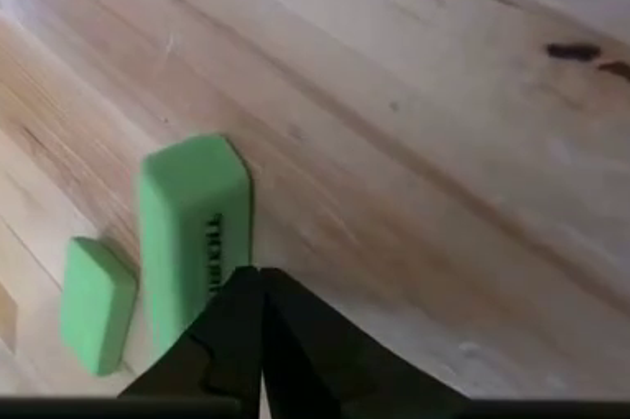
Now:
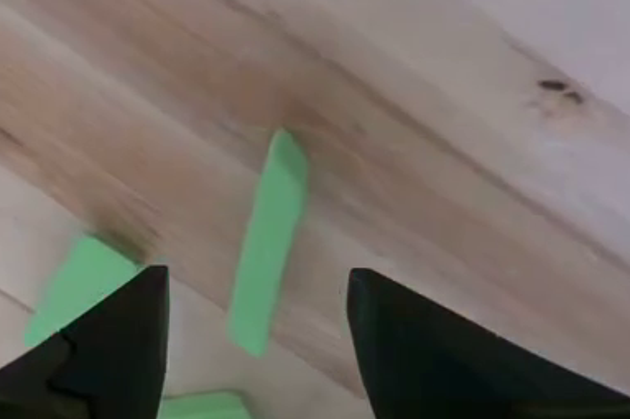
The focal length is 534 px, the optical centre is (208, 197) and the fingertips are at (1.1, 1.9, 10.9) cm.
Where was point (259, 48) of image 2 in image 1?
[184, 36]
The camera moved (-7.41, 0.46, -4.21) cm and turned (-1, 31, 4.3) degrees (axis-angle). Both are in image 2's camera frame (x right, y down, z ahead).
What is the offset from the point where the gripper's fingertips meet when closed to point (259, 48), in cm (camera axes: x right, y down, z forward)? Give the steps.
In image 1: (184, 36)
Lens distortion: small
Corrected for the turn = (184, 36) rotated by (1, -31, -4.3) degrees = (-164, 6)
Parallax in x = -164 - 259 = -423 px
Pixels from centre = -164 - 208 = -372 px
Depth = (focal length * move right - pixels from centre * move ahead) / parallax = (534 * (-7.41) - (-372) * (-4.21)) / (-423) = (-3956.94 - 1566.12) / (-423) = -5523.06 / (-423) = 13.1 cm
Right of the camera = (x - centre x) * depth / focal length = (259 - 208) * 13.1 / 534 = 1.3 cm
Down from the camera = (y - centre y) * depth / focal length = (48 - 197) * 13.1 / 534 = -3.7 cm
Offset = (right, down, depth) - fingertips = (1.3, -3.7, 13.1) - (1.1, 1.9, 10.9) = (0.2, -5.6, 2.2) cm
Between the fingers? no
